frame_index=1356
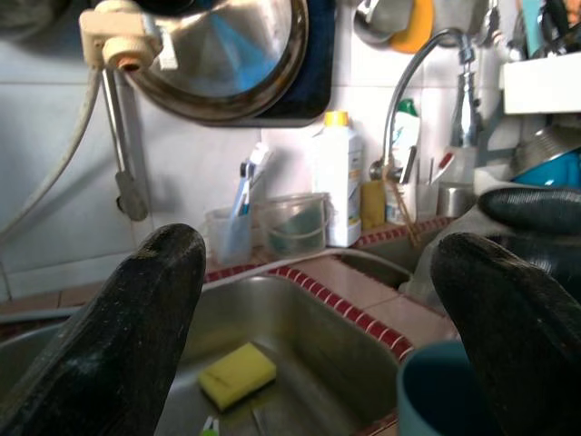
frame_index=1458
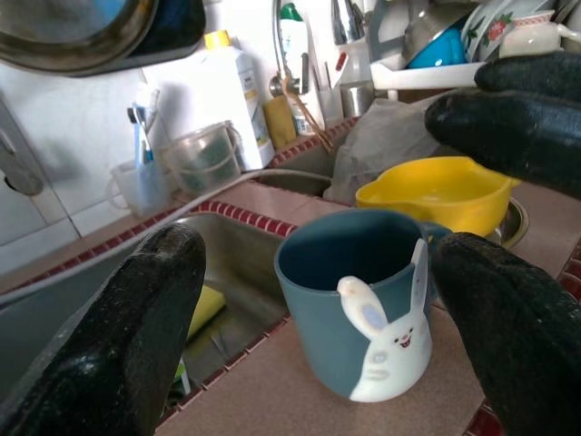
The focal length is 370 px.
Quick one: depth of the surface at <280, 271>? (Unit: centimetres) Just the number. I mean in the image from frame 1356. 54.6
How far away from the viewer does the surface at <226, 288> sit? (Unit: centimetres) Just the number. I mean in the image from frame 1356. 52.1
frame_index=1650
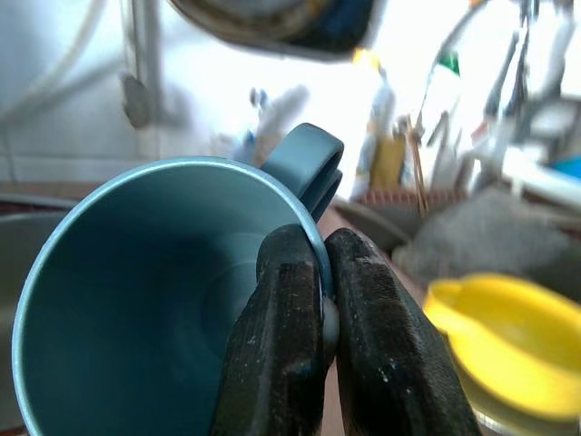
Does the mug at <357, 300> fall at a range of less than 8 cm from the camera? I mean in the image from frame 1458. no
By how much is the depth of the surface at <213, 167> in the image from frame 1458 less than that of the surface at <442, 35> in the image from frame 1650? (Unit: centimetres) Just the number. 10.0
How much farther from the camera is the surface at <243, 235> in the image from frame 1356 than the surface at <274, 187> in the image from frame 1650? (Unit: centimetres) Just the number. 46.2
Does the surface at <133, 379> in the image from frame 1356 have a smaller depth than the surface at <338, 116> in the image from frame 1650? yes
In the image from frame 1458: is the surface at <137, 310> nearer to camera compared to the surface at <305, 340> yes
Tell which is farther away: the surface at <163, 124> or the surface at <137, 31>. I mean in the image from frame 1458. surface at <163, 124>
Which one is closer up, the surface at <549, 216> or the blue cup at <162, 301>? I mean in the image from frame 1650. blue cup at <162, 301>
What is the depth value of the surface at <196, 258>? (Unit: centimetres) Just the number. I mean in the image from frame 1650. 15.2
